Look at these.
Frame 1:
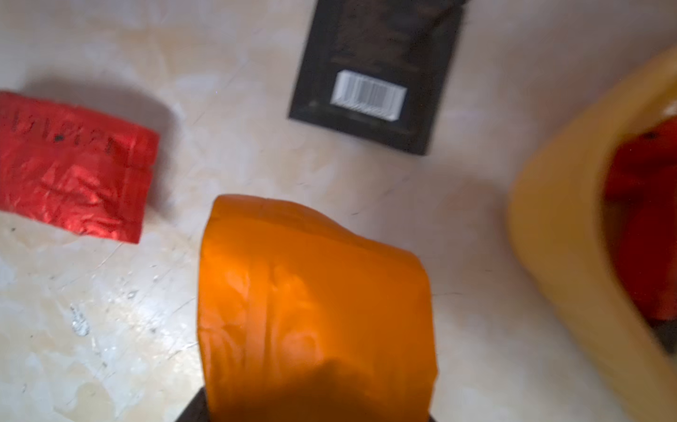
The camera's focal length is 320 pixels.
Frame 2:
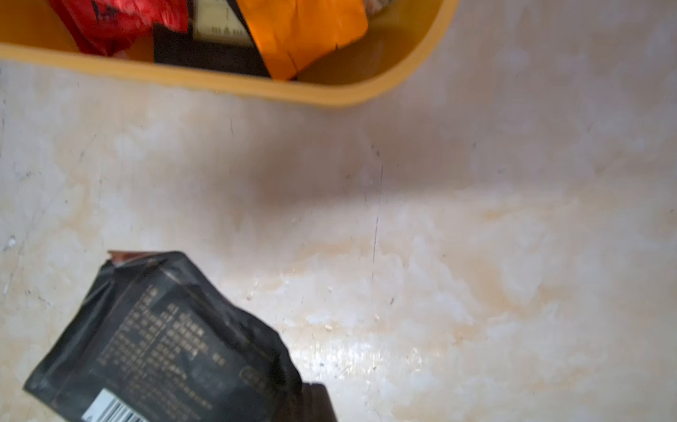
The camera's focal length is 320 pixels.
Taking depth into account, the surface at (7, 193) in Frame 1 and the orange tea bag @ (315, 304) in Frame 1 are 166 mm apart.
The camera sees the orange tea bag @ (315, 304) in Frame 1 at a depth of 67 mm.
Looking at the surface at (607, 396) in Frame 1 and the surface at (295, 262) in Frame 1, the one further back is the surface at (607, 396) in Frame 1.
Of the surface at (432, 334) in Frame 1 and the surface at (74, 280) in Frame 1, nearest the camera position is the surface at (432, 334) in Frame 1.
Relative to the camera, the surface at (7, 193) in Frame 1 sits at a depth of 131 mm.
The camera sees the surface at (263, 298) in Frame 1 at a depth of 66 mm.
